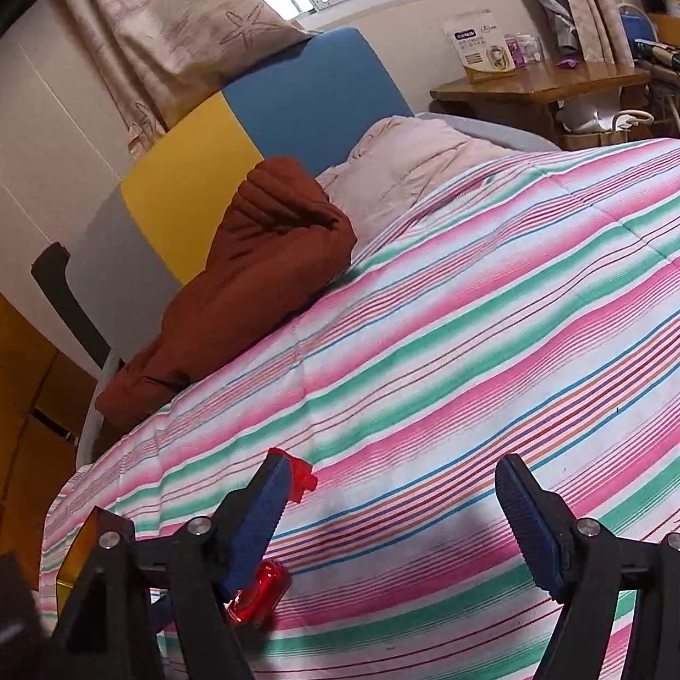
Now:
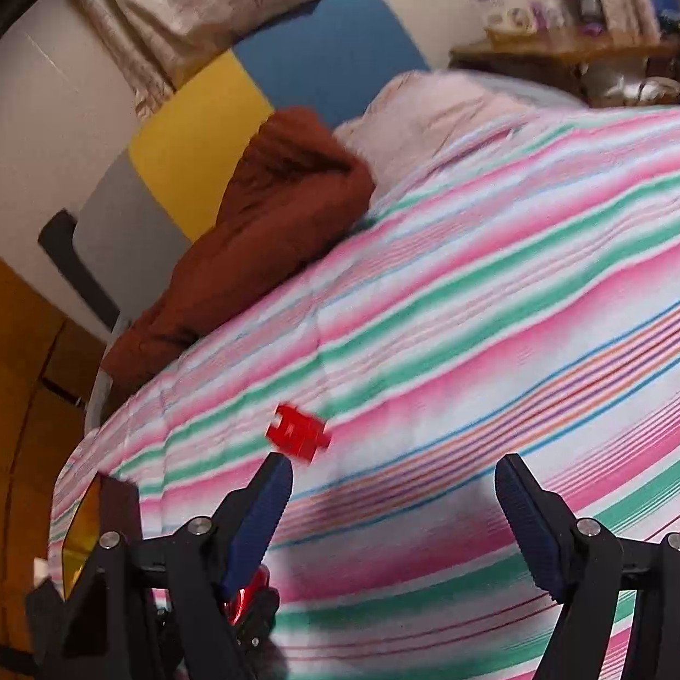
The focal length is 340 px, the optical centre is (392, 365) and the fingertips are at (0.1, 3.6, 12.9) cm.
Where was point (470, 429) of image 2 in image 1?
[446, 469]
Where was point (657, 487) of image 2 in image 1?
[627, 509]
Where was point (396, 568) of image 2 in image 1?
[381, 595]
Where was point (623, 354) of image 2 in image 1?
[587, 394]
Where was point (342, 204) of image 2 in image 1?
[325, 257]
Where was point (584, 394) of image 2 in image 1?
[551, 432]
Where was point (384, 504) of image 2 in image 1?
[367, 539]
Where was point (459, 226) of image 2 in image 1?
[436, 276]
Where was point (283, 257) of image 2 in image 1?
[269, 309]
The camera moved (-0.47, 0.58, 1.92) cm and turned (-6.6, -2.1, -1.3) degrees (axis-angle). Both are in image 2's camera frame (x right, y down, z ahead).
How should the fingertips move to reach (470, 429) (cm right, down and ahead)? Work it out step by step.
Match in image 1: (446, 469)
Lens distortion: small
Corrected for the turn = (446, 469) rotated by (6.6, 2.1, 1.3) degrees = (455, 429)
Shift in x = 455 - 470 = -15 px
Pixels from centre = 455 - 392 = 63 px
Depth = (focal length · move right - pixels from centre · move ahead) / shift = (340 · (-0.47) - 63 · 1.92) / (-15) = (-159.8 - 120.96) / (-15) = -280.76 / (-15) = 18.7 cm
Right of the camera ≈ 4.4 cm
Down from the camera ≈ 3.7 cm
Offset = (right, down, depth) - fingertips = (4.4, 3.7, 18.7) - (0.1, 3.6, 12.9) = (4.3, 0.1, 5.8) cm
Is that point where the fingertips would close? no
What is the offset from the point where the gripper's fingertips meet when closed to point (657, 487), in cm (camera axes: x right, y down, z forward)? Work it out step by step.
Match in image 1: (627, 509)
Lens distortion: too large to triangulate
Depth by eye ≈ 11.8 cm
Right of the camera ≈ 12.7 cm
Down from the camera ≈ 5.9 cm
Offset = (right, down, depth) - fingertips = (12.7, 5.9, 11.8) - (0.1, 3.6, 12.9) = (12.6, 2.3, -1.1) cm
Is that point where the fingertips would close? no
